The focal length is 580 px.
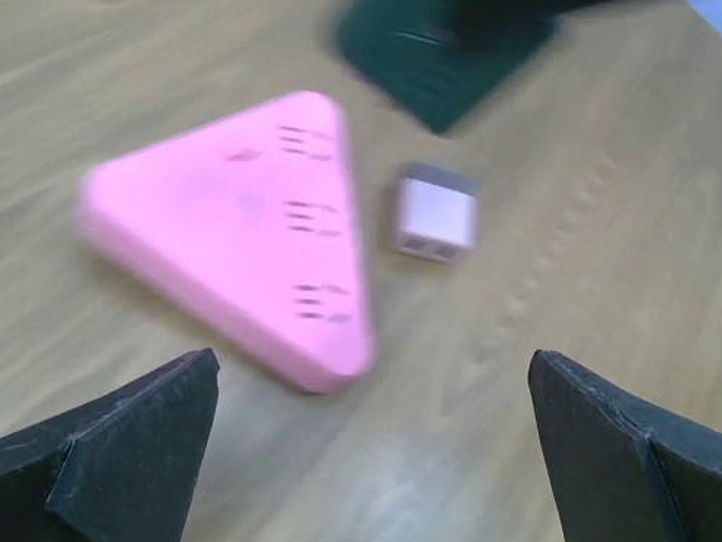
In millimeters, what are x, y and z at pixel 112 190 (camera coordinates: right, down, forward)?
(-96, -31, 230)

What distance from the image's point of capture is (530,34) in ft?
0.525

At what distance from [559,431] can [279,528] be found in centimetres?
16.1

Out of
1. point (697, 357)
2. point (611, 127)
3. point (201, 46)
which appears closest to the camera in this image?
point (201, 46)

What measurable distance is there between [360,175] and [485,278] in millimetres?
93

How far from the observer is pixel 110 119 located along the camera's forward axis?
0.294 meters

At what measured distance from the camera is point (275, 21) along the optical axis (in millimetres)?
355

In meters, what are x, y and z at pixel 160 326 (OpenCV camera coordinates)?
(-0.089, 0.025, 0.261)

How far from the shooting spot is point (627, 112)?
43.7cm

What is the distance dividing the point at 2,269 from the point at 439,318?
0.671 feet

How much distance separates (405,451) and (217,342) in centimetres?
10.3

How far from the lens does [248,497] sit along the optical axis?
0.798 feet

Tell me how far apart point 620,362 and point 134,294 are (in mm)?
273

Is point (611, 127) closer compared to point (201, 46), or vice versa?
point (201, 46)

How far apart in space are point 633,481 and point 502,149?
1.038 feet

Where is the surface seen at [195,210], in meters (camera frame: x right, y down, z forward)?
(-0.067, -0.024, 0.241)

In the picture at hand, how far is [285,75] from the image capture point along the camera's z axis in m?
0.342

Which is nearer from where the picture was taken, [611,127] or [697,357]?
[697,357]

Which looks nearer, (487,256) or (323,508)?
(323,508)

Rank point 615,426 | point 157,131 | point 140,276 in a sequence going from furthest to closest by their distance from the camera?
point 157,131 → point 140,276 → point 615,426

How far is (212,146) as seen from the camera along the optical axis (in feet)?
0.840

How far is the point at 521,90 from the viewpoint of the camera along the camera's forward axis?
40.5 centimetres

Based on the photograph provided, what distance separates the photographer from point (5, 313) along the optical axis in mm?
243
